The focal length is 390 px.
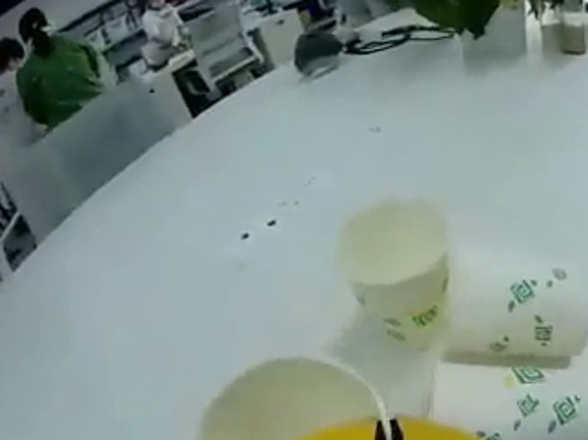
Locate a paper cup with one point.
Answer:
[279, 430]

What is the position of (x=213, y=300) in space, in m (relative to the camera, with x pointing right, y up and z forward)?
(-0.082, -0.078, 0.372)

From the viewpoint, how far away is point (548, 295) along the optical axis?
171 millimetres

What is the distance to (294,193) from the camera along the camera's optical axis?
1.533 ft

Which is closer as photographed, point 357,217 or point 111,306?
point 357,217

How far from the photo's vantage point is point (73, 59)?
5.859 feet

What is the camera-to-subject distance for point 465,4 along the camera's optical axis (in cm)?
55.3

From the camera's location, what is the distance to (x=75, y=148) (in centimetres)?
82.6

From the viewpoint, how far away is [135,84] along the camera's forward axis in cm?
88.1

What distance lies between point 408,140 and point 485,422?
1.280ft

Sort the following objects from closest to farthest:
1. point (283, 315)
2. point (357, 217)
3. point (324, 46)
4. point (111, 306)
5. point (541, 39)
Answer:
point (357, 217) → point (283, 315) → point (111, 306) → point (541, 39) → point (324, 46)

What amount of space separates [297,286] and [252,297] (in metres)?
0.046

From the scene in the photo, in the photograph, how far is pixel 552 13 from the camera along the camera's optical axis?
52.9 centimetres

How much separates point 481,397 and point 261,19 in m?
3.308

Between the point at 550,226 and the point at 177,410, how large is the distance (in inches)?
13.93

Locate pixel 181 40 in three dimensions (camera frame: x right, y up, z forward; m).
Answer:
(-1.199, 1.749, 3.424)

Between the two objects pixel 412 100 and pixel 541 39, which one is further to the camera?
pixel 541 39

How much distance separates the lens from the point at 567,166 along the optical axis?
0.317 m
